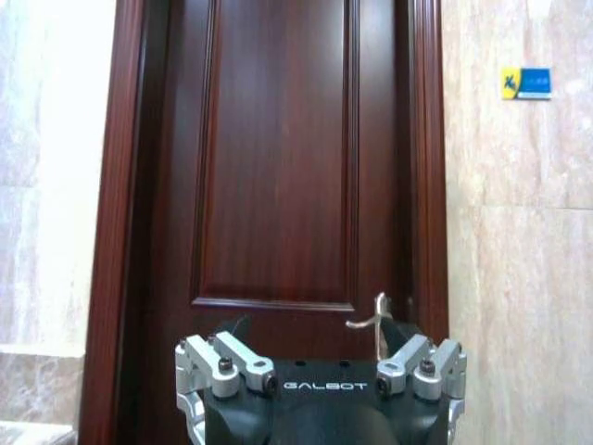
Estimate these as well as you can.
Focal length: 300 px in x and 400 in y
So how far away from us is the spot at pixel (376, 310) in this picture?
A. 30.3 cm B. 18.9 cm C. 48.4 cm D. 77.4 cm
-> D
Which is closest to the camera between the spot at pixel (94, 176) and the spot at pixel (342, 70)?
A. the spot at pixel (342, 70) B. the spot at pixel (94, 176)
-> B
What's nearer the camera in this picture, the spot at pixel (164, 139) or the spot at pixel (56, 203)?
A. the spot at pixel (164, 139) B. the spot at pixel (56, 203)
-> B
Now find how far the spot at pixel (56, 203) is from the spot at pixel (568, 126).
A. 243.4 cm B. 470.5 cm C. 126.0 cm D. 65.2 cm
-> C
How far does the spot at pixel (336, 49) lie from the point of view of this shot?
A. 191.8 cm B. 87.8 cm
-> B
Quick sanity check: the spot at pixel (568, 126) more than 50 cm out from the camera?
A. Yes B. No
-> A
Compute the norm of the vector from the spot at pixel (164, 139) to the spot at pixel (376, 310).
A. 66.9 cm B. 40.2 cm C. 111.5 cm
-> A
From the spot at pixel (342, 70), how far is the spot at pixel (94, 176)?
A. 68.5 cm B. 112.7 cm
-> A
